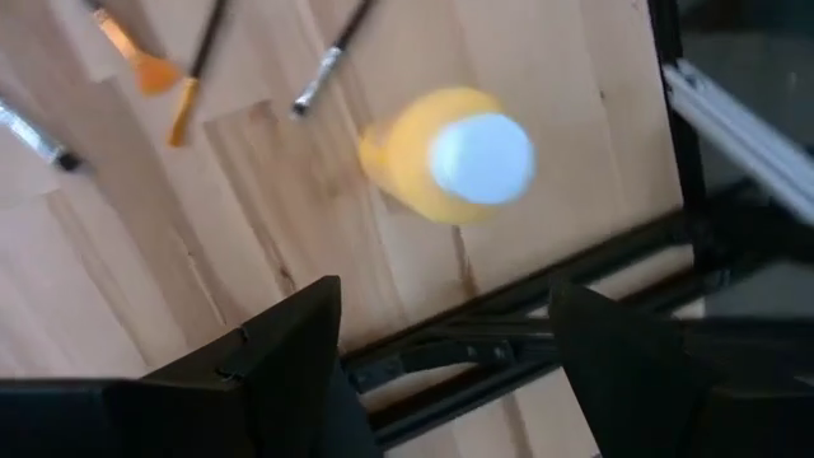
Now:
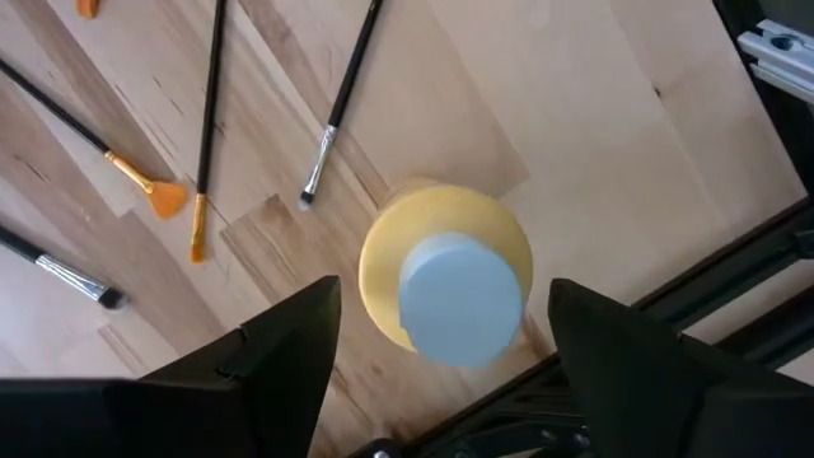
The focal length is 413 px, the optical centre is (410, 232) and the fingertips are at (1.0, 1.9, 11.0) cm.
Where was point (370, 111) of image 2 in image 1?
[375, 45]
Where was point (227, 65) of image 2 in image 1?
out of view
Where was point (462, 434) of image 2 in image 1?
[395, 349]
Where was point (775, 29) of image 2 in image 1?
[688, 68]
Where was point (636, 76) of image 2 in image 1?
[587, 77]
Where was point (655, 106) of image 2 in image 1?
[596, 104]
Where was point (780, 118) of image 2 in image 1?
[677, 139]
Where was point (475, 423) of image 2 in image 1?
[408, 341]
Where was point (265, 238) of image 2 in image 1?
[246, 139]
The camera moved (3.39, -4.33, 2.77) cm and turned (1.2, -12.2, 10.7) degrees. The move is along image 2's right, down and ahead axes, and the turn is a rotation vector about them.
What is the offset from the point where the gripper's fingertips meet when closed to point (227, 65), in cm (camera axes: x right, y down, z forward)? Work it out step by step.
Same point in image 1: out of view, so can't triangulate
Depth ≈ 23.4 cm
Right of the camera ≈ -10.5 cm
Down from the camera ≈ -9.6 cm
From the fingertips = (right, down, depth) - fingertips = (-10.5, -9.6, 23.4) - (1.0, 1.9, 11.0) = (-11.5, -11.5, 12.4) cm
Would the fingertips close on that exact spot? no
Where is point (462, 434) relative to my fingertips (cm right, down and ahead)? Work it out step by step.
Same point in image 1: (395, 349)
Lens distortion: small
With the camera's turn undone = (395, 349) rotated by (-1.2, 12.2, -10.7) degrees = (507, 353)
Parallax in y = 353 - 434 = -81 px
Pixels from centre = 353 - 232 = 121 px
Depth = (focal length · move down - pixels from centre · move ahead) / parallax = (413 · (-4.33) - 121 · 2.77) / (-81) = (-1788.29 - 335.17) / (-81) = -2123.46 / (-81) = 26.2 cm
Right of the camera = (x - centre x) · depth / focal length = (462 - 410) · 26.2 / 413 = 3.3 cm
Down from the camera = (y - centre y) · depth / focal length = (434 - 232) · 26.2 / 413 = 12.8 cm
From the fingertips = (right, down, depth) - fingertips = (3.3, 12.8, 26.2) - (1.0, 1.9, 11.0) = (2.3, 10.9, 15.2) cm
Would the fingertips close on that exact spot? no
